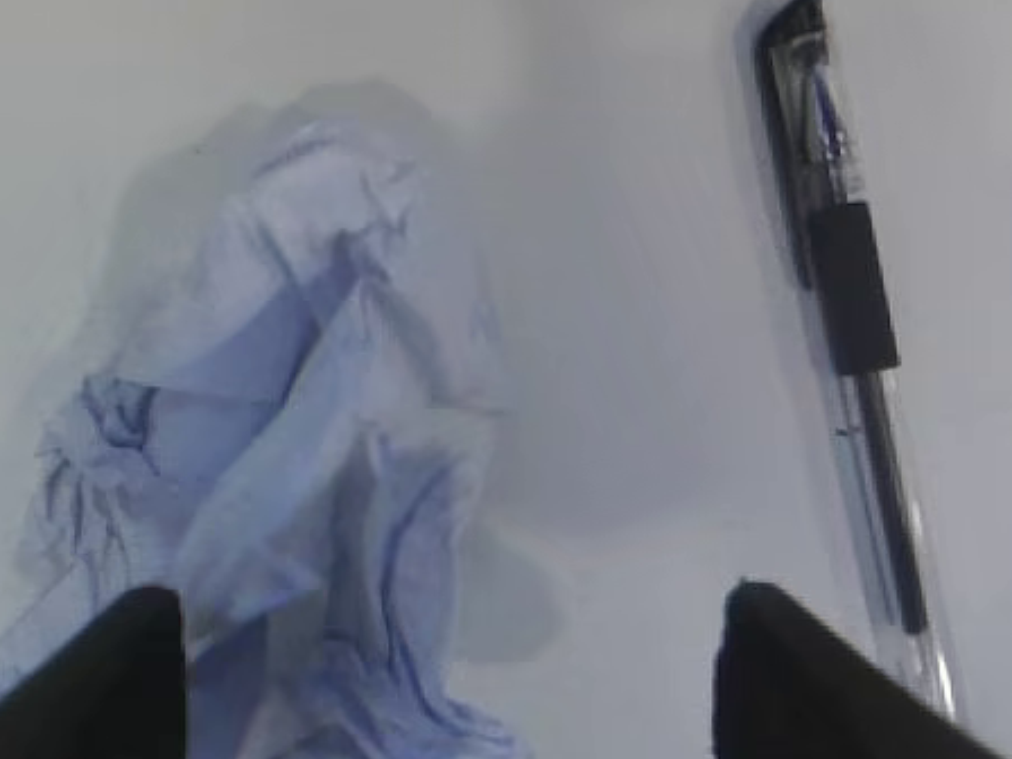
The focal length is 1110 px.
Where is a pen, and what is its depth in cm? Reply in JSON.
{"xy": [816, 159], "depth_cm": 19.8}
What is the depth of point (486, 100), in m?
0.195
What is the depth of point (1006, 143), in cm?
20.8
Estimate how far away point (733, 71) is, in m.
0.202
